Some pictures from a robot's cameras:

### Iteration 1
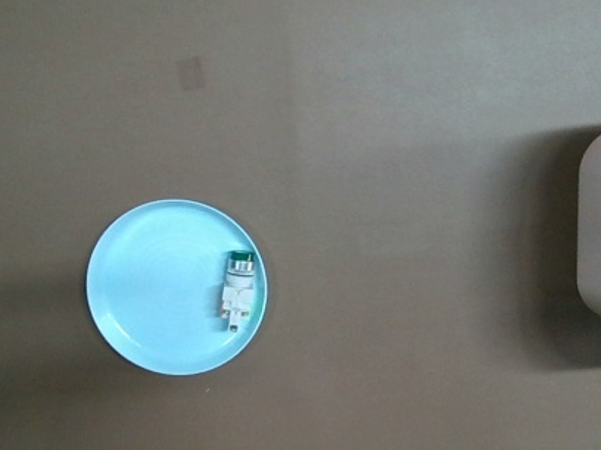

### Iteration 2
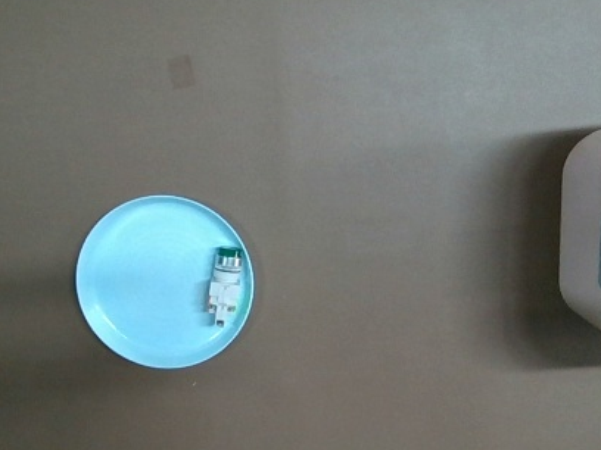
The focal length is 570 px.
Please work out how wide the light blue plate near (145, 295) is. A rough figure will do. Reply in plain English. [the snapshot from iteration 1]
About 19 cm, judging by the image.
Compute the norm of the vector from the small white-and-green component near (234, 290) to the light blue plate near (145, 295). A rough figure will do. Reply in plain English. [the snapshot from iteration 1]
Roughly 10 cm.
